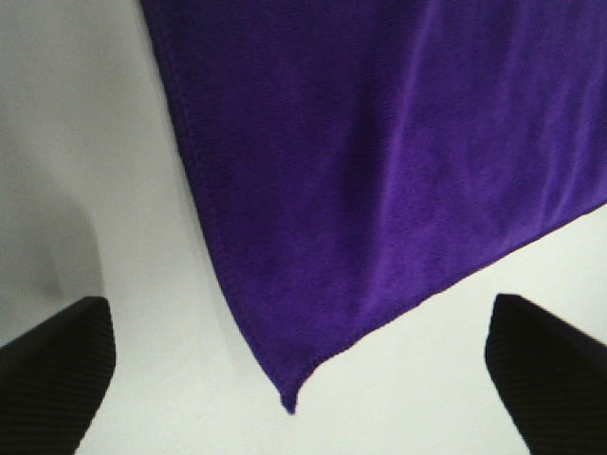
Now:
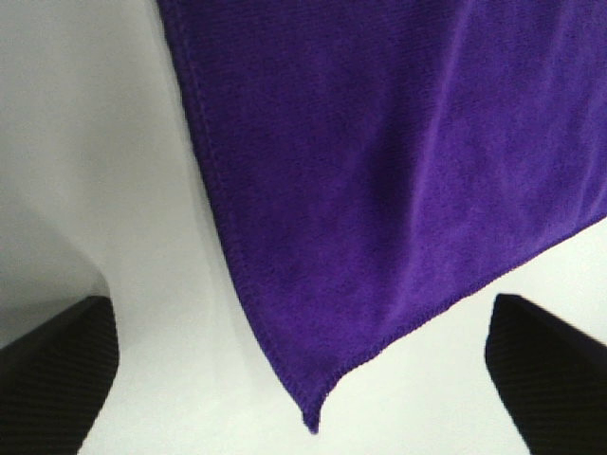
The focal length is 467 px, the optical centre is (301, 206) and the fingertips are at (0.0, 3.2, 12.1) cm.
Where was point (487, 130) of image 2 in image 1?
[448, 139]
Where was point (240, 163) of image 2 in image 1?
[221, 163]
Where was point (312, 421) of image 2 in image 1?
[289, 403]
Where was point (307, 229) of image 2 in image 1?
[284, 225]
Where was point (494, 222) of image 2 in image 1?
[459, 224]
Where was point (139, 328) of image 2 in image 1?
[130, 312]
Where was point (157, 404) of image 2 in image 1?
[147, 385]
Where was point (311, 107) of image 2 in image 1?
[284, 115]
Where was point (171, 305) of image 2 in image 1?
[159, 291]
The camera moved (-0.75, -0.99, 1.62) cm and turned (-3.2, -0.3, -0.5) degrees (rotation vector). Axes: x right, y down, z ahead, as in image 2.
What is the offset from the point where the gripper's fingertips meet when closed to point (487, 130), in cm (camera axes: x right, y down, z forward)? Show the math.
Same point in image 1: (448, 139)
Lens distortion: small
Without the rotation = (448, 139) rotated by (3.2, 0.3, 0.5) degrees = (453, 113)
Shift in x = 453 - 487 = -34 px
Pixels from centre = 453 - 301 = 152 px
Depth = (focal length · move right - pixels from centre · move ahead) / shift = (467 · (-0.75) - 152 · 1.62) / (-34) = (-350.25 - 246.24) / (-34) = -596.49 / (-34) = 17.5 cm
Right of the camera = (x - centre x) · depth / focal length = (487 - 301) · 17.5 / 467 = 7.0 cm
Down from the camera = (y - centre y) · depth / focal length = (130 - 206) · 17.5 / 467 = -2.8 cm
Offset = (right, down, depth) - fingertips = (7.0, -2.8, 17.5) - (0.0, 3.2, 12.1) = (7.0, -6.0, 5.4) cm
Would the fingertips close on that exact spot? no
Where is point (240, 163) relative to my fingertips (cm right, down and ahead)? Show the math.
Same point in image 1: (221, 163)
Lens distortion: small
Without the rotation = (221, 163) rotated by (3.2, 0.3, 0.5) degrees = (223, 136)
Shift in y = 136 - 163 = -27 px
Pixels from centre = 136 - 206 = -70 px
Depth = (focal length · move down - pixels from centre · move ahead) / shift = (467 · (-0.99) - (-70) · 1.62) / (-27) = (-462.33 - (-113.4)) / (-27) = -348.93 / (-27) = 12.9 cm
Right of the camera = (x - centre x) · depth / focal length = (240 - 301) · 12.9 / 467 = -1.7 cm
Down from the camera = (y - centre y) · depth / focal length = (163 - 206) · 12.9 / 467 = -1.2 cm
Offset = (right, down, depth) - fingertips = (-1.7, -1.2, 12.9) - (0.0, 3.2, 12.1) = (-1.7, -4.4, 0.8) cm
Would the fingertips close on that exact spot? no
